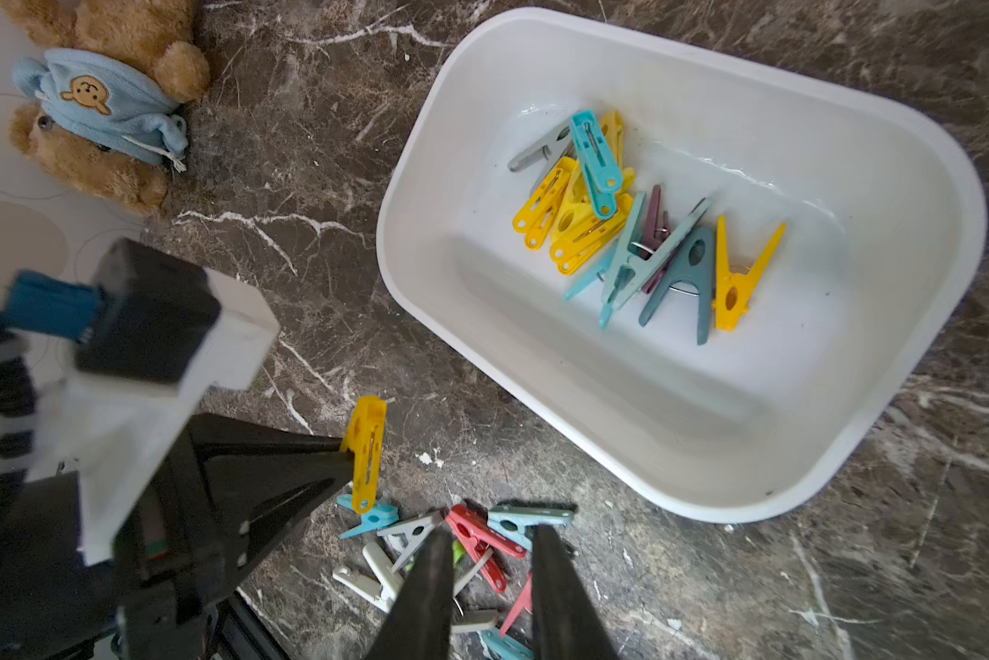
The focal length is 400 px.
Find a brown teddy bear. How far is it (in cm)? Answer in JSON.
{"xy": [100, 131], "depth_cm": 42.0}
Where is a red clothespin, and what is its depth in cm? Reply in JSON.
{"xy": [517, 608], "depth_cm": 24.5}
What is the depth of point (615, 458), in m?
0.17
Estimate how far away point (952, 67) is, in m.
0.18
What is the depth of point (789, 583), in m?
0.20
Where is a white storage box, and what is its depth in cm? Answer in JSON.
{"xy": [727, 424], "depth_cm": 20.9}
